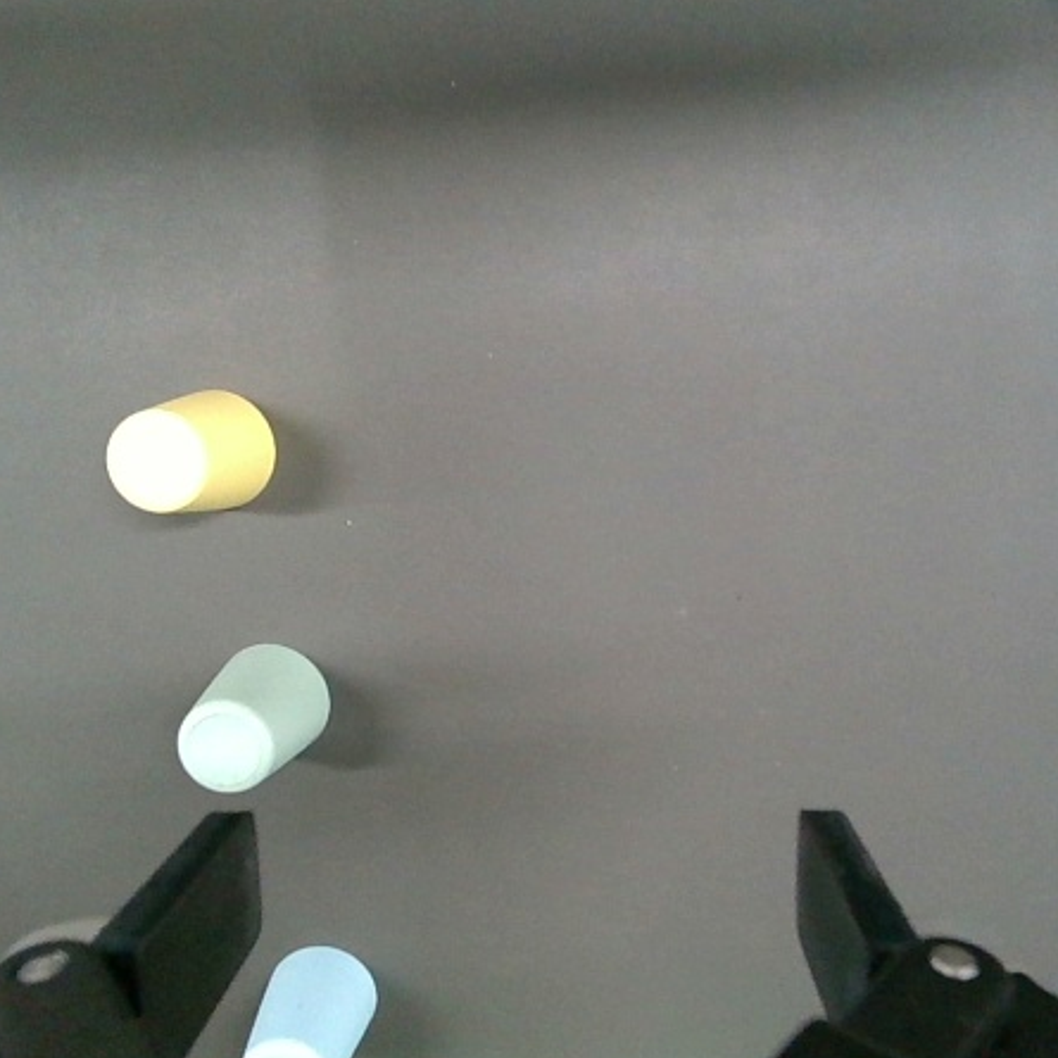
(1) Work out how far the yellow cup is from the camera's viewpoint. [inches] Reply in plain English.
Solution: Around 19.8 inches.
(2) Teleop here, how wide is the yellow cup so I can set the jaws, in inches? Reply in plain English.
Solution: About 3.9 inches, judging by the image.
